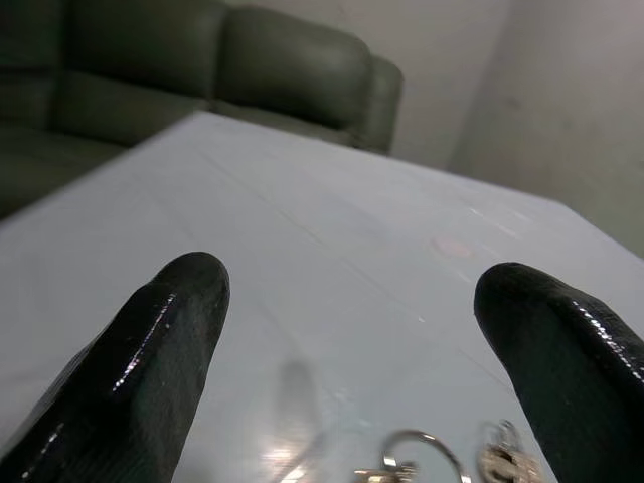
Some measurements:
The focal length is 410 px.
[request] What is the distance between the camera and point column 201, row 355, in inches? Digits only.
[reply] 3.3
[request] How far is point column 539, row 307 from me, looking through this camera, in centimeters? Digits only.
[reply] 7.9
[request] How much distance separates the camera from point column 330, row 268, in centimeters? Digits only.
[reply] 35.8
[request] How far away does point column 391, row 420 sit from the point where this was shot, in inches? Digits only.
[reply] 8.7
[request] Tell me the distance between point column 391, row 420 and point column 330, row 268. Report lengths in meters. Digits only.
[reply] 0.159
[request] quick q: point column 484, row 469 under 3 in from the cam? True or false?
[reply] False
